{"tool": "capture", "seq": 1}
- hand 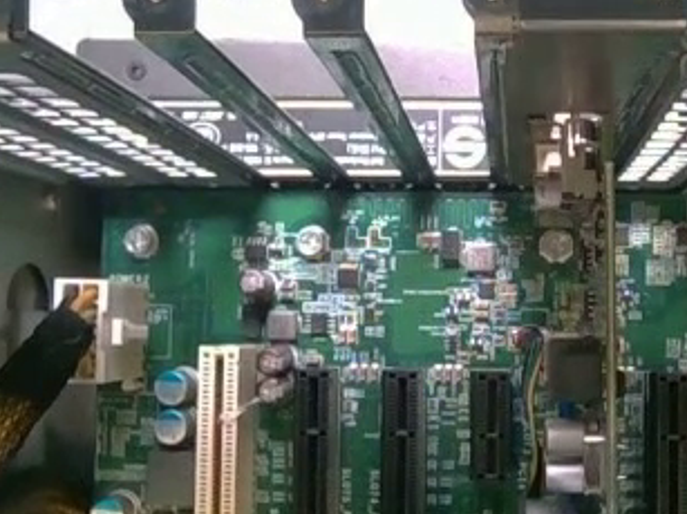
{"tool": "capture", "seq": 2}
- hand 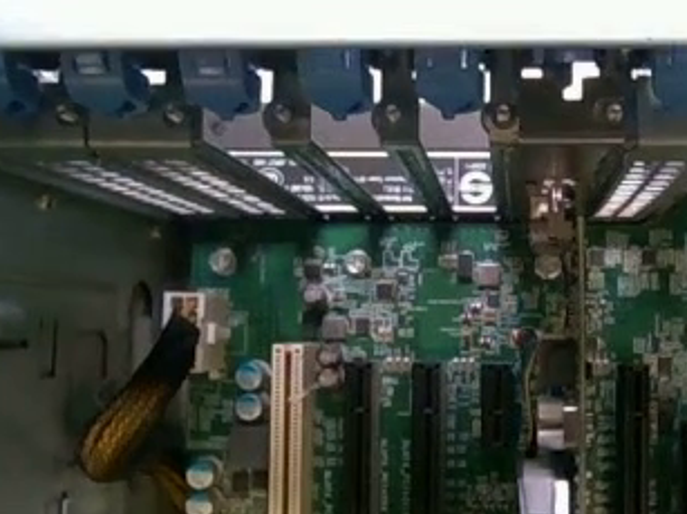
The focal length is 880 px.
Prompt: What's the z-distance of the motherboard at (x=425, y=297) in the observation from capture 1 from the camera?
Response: 21.1 cm

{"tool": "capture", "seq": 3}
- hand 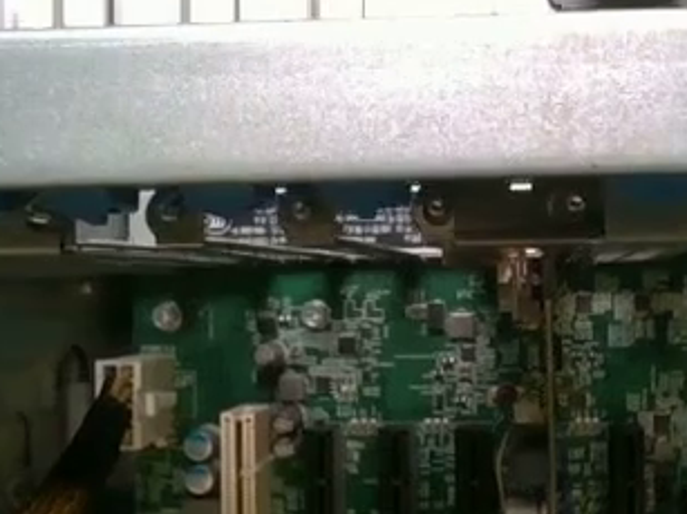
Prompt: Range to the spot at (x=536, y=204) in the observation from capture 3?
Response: 12.5 cm

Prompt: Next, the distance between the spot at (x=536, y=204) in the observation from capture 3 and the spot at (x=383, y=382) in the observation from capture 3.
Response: 12.6 cm

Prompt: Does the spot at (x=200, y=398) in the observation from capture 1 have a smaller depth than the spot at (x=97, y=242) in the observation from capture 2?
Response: yes

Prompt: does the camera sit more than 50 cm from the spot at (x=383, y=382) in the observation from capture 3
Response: no

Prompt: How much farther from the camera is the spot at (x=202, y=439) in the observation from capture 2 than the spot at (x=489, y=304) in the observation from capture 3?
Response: 4.2 cm

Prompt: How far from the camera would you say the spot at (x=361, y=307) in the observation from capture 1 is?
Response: 21.4 cm

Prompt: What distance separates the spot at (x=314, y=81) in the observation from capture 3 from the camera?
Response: 9.2 cm

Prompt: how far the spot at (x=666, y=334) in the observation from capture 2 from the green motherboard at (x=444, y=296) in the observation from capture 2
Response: 6.9 cm

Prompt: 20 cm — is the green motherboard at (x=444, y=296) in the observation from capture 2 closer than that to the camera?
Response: no

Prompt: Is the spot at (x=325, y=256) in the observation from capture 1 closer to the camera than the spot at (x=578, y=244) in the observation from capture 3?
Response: no

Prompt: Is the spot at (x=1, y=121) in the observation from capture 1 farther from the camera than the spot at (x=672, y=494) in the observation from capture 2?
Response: no

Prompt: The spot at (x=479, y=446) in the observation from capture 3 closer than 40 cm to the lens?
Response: yes

